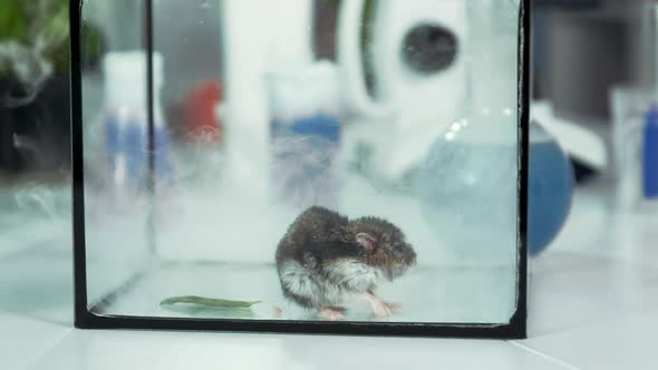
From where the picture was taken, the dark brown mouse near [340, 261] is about 61 centimeters away.
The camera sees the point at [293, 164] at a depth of 64 centimeters.
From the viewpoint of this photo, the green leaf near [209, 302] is 63 centimeters away.
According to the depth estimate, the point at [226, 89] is 68 centimeters from the camera.
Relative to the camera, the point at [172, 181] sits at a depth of 64 centimeters.
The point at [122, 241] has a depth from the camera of 66 centimeters.
